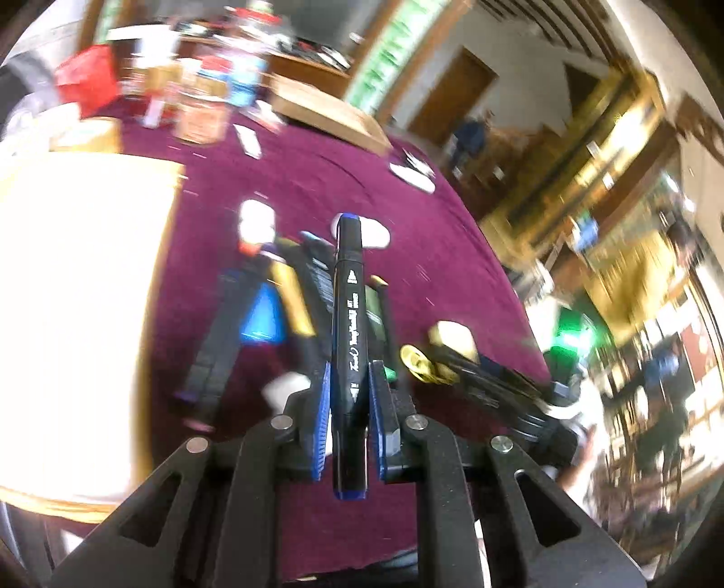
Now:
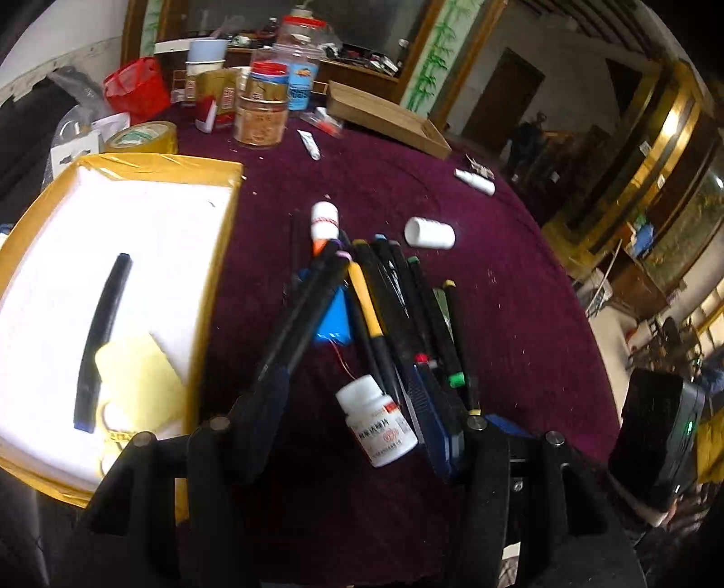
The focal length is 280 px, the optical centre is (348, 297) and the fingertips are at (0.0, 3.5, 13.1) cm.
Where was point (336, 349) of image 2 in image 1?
[266, 348]
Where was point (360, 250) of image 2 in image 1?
[291, 251]
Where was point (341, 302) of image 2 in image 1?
[271, 303]
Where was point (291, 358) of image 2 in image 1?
[222, 359]
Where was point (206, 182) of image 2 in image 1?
[145, 182]
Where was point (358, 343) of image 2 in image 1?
[288, 342]
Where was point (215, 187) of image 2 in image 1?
[154, 187]
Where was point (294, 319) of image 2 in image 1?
[225, 321]
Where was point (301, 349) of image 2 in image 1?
[232, 350]
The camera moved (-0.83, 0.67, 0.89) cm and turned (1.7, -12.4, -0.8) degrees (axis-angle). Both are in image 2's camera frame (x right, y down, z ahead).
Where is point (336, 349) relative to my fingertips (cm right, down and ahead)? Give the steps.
In image 1: (266, 348)
Lens distortion: small
Without the rotation = (266, 348) rotated by (-1.7, 12.4, 0.8) degrees = (328, 354)
Disparity in x = 328 - 336 = -8 px, too small to triangulate
Estimated depth ≈ 20.9 cm
Right of the camera = (x - centre x) × depth / focal length = (336 - 348) × 20.9 / 280 = -0.9 cm
Down from the camera = (y - centre y) × depth / focal length = (349 - 297) × 20.9 / 280 = 3.9 cm
Offset = (right, down, depth) - fingertips = (-0.9, 3.9, 20.9) - (0.0, 3.5, 13.1) = (-0.9, 0.4, 7.8) cm
Is that point where the fingertips would close? no
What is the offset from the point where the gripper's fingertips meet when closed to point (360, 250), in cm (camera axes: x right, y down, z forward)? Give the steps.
In image 1: (291, 251)
Lens distortion: too large to triangulate
Estimated depth ≈ 24.2 cm
Right of the camera = (x - centre x) × depth / focal length = (360 - 348) × 24.2 / 280 = 1.0 cm
Down from the camera = (y - centre y) × depth / focal length = (250 - 297) × 24.2 / 280 = -4.1 cm
Offset = (right, down, depth) - fingertips = (1.0, -4.1, 24.2) - (0.0, 3.5, 13.1) = (1.0, -7.6, 11.1) cm
Is that point where the fingertips would close? no
